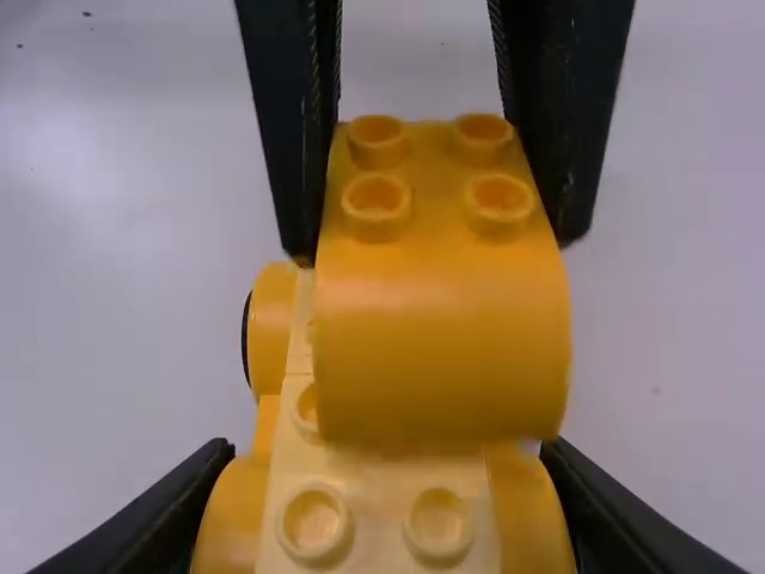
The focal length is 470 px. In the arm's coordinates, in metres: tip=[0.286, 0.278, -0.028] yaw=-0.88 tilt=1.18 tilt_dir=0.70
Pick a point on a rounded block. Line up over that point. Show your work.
Rounded block: pixel (440, 288)
Spot straight below the gripper: (387, 464)
Offset right in the picture ≈ 0.008 m
Offset up in the picture ≈ 0.002 m
Picture right, in the arm's axes = (cos(yaw), sin(yaw)) = (cos(-0.88), sin(-0.88)) = (0.637, -0.771)
Picture up, in the arm's axes = (-sin(yaw), cos(yaw)) = (0.771, 0.637)
Move = offset right · picture right + offset up · picture up = 0.008 · (0.637, -0.771) + 0.002 · (0.771, 0.637) = (0.007, -0.005) m
Target = tip + move = (0.286, 0.278) + (0.007, -0.005) = (0.293, 0.273) m
Length of the move = √(0.007² + (-0.005)²) = 0.009 m
Lined up before the move (within 0.02 m)? 0.009 < 0.02, so yes
